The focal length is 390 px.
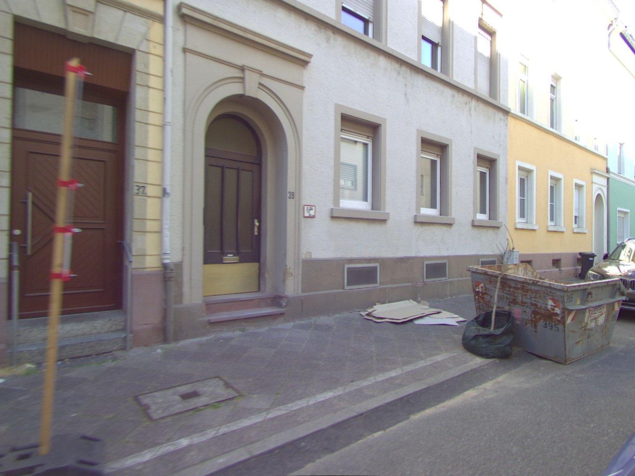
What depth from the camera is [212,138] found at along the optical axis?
19.7 feet

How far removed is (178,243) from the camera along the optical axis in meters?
5.18

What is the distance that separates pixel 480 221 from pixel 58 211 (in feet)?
28.6

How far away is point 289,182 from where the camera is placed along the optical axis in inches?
244

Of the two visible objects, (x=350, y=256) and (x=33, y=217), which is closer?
(x=33, y=217)

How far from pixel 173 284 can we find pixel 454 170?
681 cm

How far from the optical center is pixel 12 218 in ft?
15.3

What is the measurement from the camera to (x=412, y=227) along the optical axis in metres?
8.18

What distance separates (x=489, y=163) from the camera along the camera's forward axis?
10466mm

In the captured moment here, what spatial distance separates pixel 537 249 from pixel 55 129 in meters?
12.3

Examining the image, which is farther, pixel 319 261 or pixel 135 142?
pixel 319 261

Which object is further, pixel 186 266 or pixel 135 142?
pixel 186 266

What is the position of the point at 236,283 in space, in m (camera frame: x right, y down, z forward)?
(-1.26, 0.69, 6.26)

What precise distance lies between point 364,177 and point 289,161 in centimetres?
202

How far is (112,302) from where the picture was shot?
5302 mm

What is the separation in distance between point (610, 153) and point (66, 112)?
19395 mm

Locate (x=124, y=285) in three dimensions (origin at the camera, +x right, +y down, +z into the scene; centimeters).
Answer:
(-247, 58, 516)

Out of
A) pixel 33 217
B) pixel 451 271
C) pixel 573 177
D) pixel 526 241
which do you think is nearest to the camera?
pixel 33 217

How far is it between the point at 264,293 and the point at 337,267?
1.36 m

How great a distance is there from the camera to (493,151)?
1022 cm

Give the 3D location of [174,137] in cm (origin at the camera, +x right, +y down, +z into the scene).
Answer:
(-184, -124, 513)

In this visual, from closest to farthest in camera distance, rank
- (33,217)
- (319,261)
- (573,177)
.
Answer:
(33,217)
(319,261)
(573,177)

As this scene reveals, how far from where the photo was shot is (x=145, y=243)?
494 centimetres
